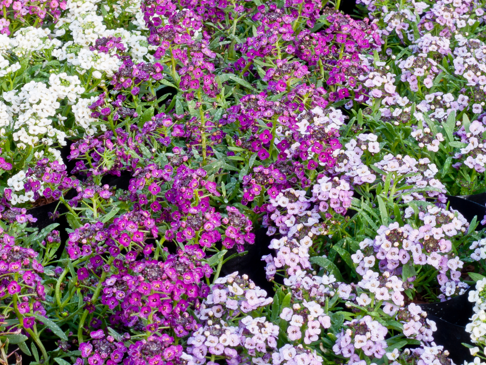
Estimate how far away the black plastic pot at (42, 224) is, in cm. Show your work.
Opposite edges: (44, 205), (59, 257)
Physical span ≈ 27.9 cm
Span in the image = √((59 − 44)² + (257 − 205)²) = 54 px
Focal length ≈ 620 px
Distance from the camera = focal length × physical span ÷ span in the image = 620 × 27.9 ÷ 54 = 320.3 cm
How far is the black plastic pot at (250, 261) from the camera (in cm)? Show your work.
Opposite edges: (266, 228), (266, 291)
Physical span ≈ 29.9 cm
Span in the image = 291 − 228 = 63 px
Distance from the camera = focal length × physical span ÷ span in the image = 620 × 29.9 ÷ 63 = 294.3 cm
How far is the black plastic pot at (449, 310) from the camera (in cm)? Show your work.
Opposite edges: (419, 304), (469, 290)
Physical span ≈ 21.7 cm
Span in the image = √((469 − 419)² + (304 − 290)²) = 52 px
Distance from the camera = focal length × physical span ÷ span in the image = 620 × 21.7 ÷ 52 = 258.7 cm
